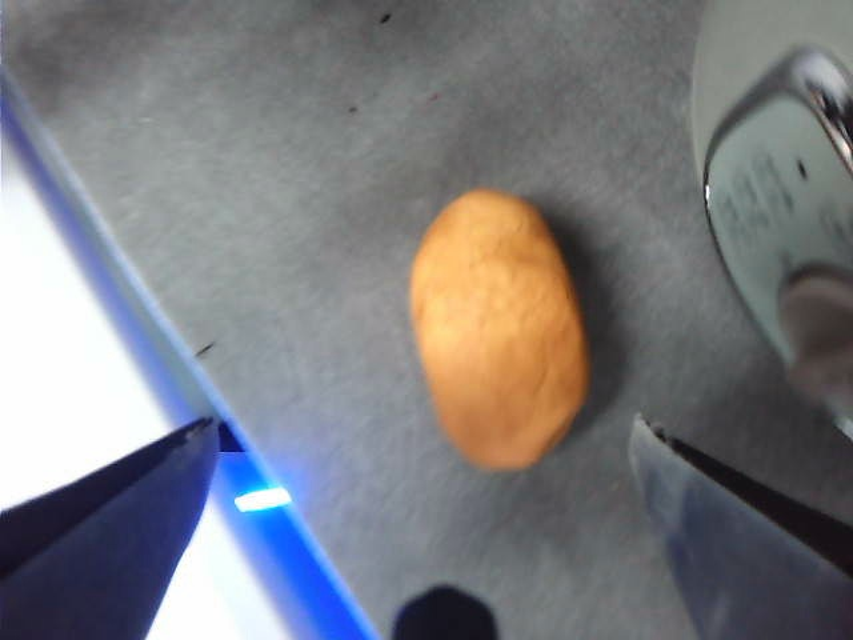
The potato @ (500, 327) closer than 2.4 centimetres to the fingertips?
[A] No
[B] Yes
A
